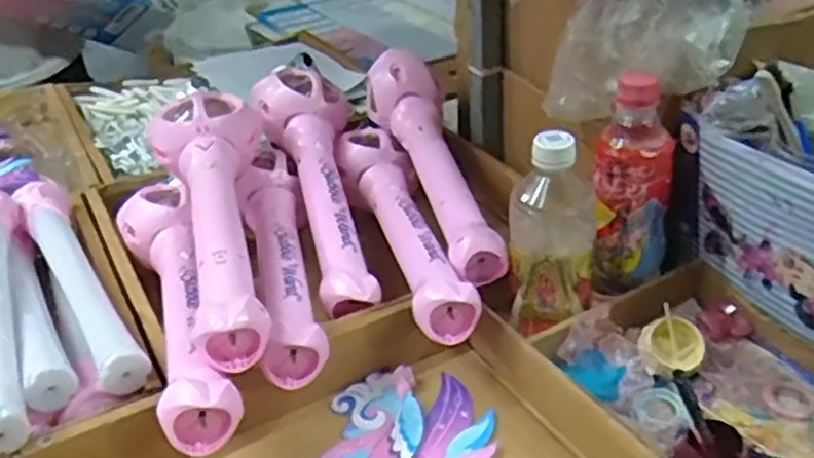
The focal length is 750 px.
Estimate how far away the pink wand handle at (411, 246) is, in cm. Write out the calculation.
Endpoints: (353, 129), (463, 342)
Real size ≈ 21.6 cm
Size in the image = √((463 - 353)² + (342 - 129)²) = 240 px
Depth = focal length · real size / size in the image = 750 · 21.6 / 240 = 67.5 cm
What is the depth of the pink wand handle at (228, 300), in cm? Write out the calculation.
Endpoints: (205, 92), (217, 370)
Real size ≈ 22.5 cm
Size in the image = √((217 - 205)² + (370 - 92)²) = 278 px
Depth = focal length · real size / size in the image = 750 · 22.5 / 278 = 60.7 cm
